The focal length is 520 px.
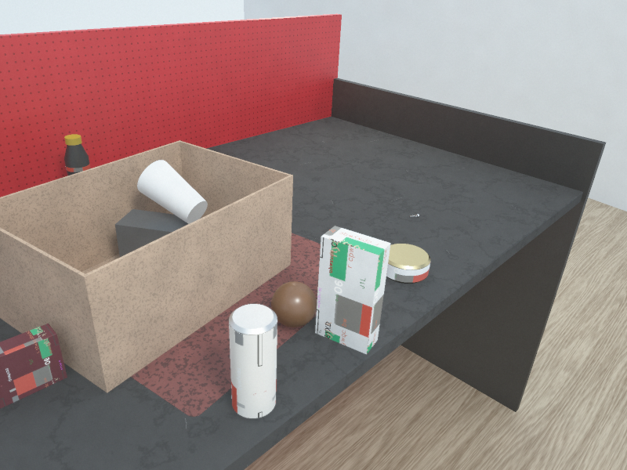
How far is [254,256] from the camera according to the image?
81.5 cm

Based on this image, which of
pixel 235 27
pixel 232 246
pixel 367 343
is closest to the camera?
pixel 367 343

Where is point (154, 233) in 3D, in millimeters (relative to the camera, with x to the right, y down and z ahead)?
(-254, -3, 825)

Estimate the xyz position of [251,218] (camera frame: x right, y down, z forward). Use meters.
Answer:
(-0.092, -0.025, 0.779)

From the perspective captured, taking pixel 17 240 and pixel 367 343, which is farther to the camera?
pixel 367 343

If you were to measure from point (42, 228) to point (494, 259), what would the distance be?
2.536ft

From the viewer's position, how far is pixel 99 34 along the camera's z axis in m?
1.111

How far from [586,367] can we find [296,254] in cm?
140.2

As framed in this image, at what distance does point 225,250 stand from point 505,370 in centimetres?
119.5

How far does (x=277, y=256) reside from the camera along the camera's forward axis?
872 millimetres

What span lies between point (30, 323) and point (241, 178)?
0.393 m

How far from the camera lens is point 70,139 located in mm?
1020

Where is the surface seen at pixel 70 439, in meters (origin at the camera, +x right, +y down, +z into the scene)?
(-0.269, 0.228, 0.576)

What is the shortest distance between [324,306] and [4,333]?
0.450 m

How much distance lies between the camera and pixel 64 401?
2.044ft

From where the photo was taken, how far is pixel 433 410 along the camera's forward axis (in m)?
1.626

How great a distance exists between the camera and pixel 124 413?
2.003ft

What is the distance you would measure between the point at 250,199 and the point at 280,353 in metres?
0.226

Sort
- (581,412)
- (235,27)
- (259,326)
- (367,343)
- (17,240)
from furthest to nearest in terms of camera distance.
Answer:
(581,412) → (235,27) → (367,343) → (17,240) → (259,326)

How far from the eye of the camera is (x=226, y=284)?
77.5 cm

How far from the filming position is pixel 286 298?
0.730m

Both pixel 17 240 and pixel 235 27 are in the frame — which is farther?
pixel 235 27

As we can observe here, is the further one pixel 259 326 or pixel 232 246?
pixel 232 246
